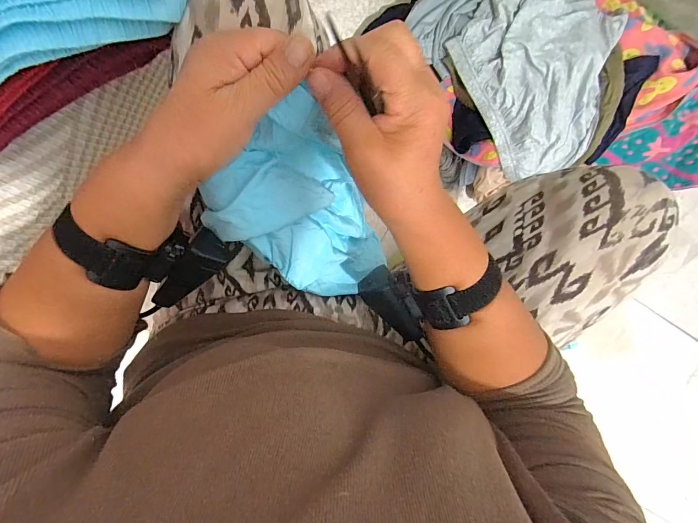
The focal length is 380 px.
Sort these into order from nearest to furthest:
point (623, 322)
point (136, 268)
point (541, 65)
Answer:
point (136, 268) < point (541, 65) < point (623, 322)

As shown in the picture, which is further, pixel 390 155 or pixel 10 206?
pixel 10 206

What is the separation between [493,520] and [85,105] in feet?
1.508

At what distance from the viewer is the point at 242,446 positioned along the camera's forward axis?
0.202 meters

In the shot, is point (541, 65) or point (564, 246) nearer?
point (564, 246)

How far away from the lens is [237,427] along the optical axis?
0.685 feet

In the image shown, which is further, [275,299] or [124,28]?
[275,299]

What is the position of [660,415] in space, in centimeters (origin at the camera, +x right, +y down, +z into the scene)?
(74.6, 37.1, 95.4)

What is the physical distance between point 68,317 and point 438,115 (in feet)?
0.869

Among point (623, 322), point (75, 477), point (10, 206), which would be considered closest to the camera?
point (75, 477)

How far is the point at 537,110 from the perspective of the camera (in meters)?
0.638

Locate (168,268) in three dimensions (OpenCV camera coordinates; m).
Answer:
(-0.135, 0.006, 0.276)

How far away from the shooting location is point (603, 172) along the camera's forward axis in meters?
0.366

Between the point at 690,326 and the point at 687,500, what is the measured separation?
0.433 m

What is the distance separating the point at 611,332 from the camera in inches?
37.82

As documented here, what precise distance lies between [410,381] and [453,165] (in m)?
0.539

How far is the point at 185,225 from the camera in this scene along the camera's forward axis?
335mm

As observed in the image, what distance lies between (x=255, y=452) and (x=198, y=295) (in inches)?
7.90

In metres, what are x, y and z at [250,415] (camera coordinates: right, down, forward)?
(-0.056, 0.088, 0.215)

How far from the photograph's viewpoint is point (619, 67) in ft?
2.128

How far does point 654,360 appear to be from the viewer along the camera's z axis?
924 millimetres

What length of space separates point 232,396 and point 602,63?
735mm

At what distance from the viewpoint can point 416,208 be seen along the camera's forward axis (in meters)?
0.241
